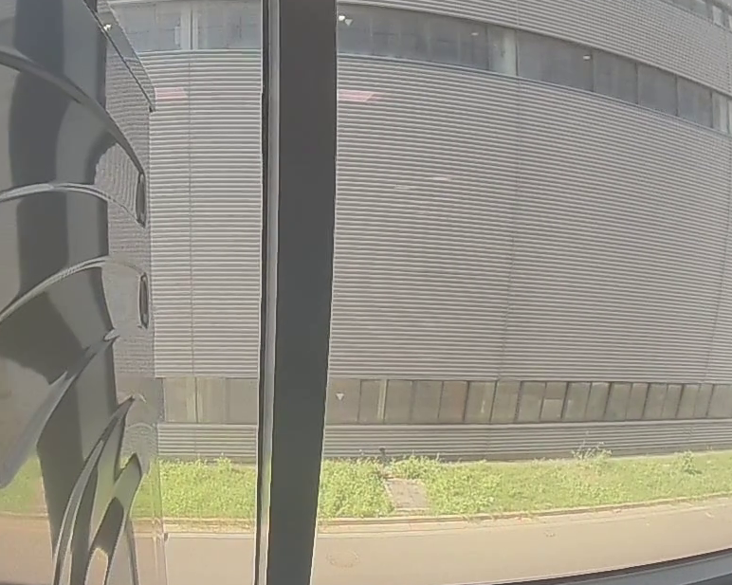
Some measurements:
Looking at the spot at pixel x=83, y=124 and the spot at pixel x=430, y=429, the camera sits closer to the spot at pixel x=83, y=124.
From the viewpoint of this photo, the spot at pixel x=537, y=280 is 84.5 centimeters away.
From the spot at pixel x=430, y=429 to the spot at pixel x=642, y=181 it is 58.5 centimeters.
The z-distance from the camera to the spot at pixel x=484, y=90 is 77.8 centimeters.
